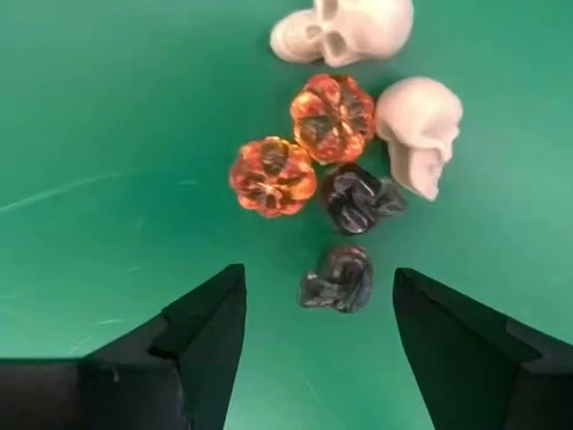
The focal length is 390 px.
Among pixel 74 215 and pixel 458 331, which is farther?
pixel 74 215

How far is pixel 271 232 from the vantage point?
0.382ft

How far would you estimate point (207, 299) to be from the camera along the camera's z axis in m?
0.083

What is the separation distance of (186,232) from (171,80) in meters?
0.043

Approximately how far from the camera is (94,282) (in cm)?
11.9

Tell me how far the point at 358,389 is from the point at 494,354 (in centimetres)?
8.5

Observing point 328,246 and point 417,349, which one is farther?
point 328,246

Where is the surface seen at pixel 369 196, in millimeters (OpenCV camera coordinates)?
(22, -5, 105)

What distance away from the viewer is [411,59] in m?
0.103

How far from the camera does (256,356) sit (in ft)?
0.426

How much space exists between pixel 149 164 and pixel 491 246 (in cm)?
10.6

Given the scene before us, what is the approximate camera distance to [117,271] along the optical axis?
0.387 ft

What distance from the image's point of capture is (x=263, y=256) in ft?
0.390

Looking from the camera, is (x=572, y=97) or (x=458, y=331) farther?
(x=572, y=97)

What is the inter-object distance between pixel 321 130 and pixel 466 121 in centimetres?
4.5

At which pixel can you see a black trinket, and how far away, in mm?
(337,278), 115 mm

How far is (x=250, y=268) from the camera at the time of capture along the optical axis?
12.0 cm

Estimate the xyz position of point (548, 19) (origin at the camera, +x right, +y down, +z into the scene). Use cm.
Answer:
(6.9, -5.1, 10.1)
